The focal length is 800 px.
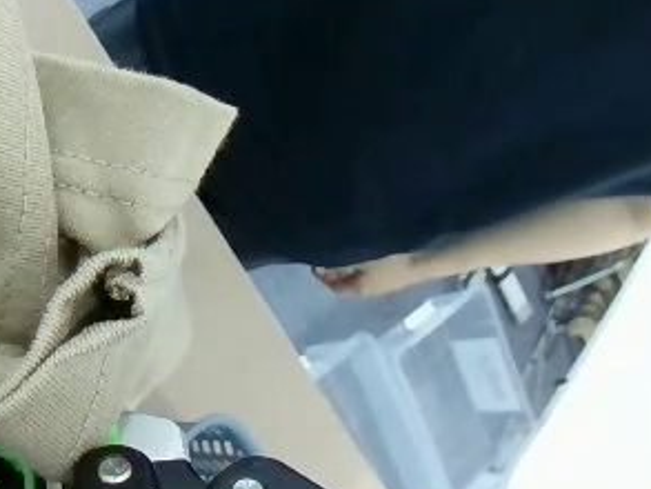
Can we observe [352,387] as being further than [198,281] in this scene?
Yes

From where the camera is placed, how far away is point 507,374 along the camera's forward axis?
1987 mm

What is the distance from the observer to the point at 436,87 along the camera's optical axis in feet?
1.657

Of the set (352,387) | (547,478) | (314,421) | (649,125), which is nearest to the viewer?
(649,125)

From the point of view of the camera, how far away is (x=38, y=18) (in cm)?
52.8

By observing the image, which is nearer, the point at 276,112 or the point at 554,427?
the point at 276,112

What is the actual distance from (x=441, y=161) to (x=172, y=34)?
279 millimetres

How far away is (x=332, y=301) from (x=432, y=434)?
40.8 cm

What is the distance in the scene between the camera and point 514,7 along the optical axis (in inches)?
17.76

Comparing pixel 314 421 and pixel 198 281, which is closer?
pixel 198 281

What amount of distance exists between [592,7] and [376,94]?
0.543 feet

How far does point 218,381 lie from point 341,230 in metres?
0.152

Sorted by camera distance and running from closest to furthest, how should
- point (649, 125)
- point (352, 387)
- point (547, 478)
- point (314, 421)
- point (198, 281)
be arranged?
point (649, 125), point (198, 281), point (314, 421), point (547, 478), point (352, 387)

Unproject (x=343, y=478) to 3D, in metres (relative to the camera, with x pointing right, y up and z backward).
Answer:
(0.018, -0.192, -0.645)

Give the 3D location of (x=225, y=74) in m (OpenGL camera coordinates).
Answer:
(-0.079, 0.136, -0.633)

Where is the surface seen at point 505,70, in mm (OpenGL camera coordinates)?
(110, 102, -471)

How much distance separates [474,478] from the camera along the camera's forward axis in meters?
1.965

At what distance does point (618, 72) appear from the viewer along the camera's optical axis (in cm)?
43.2

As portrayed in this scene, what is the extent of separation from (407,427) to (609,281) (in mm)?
1024

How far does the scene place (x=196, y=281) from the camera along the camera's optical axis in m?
0.582

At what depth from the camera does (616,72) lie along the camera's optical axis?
43.3cm

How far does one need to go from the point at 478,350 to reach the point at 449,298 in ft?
0.608

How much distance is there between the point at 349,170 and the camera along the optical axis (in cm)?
58.6
